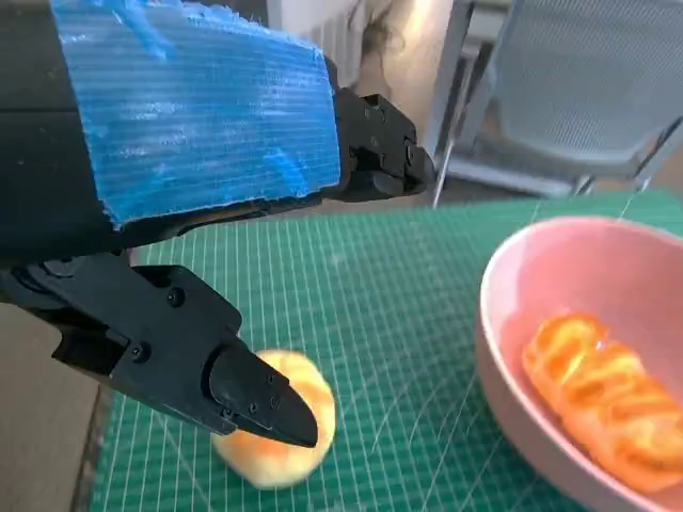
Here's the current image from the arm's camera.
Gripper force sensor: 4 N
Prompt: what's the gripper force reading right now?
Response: The gripper force sensor reads 4 N.

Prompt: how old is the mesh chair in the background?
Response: Can't tell the chair's age from a photo.

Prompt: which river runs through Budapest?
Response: The Danube

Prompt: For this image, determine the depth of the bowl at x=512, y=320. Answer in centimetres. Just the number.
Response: 28.7

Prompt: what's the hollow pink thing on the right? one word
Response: Bowl

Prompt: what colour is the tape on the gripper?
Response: The tape is blue.

